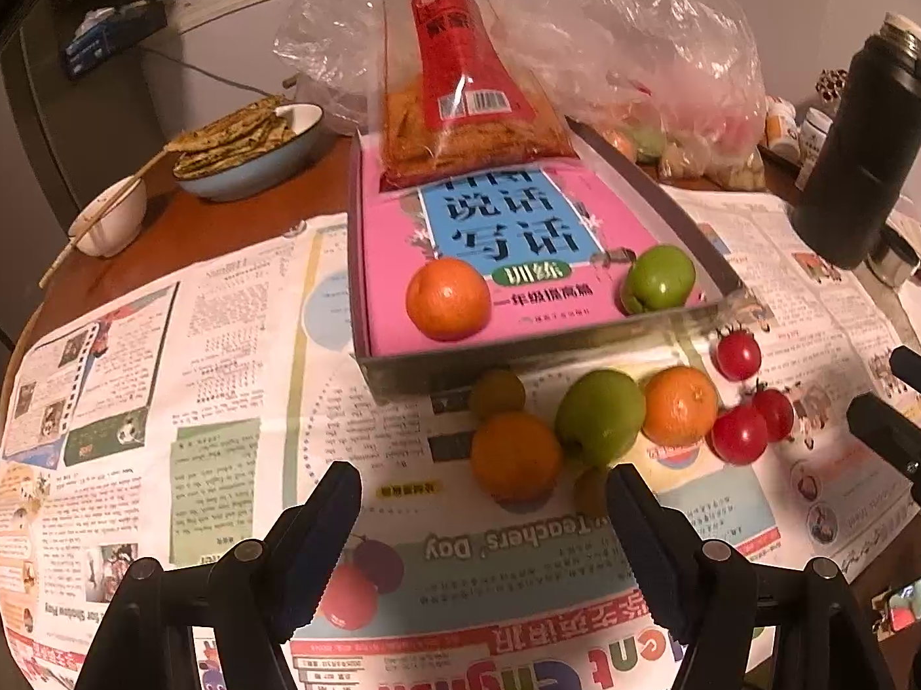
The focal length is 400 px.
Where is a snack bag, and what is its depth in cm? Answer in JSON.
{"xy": [460, 110], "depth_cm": 28.4}
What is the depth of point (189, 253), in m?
0.289
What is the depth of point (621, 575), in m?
0.155
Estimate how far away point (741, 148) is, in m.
0.315
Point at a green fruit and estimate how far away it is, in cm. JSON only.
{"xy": [599, 421], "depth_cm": 16.3}
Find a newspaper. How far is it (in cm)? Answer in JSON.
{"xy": [486, 630], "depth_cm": 14.1}
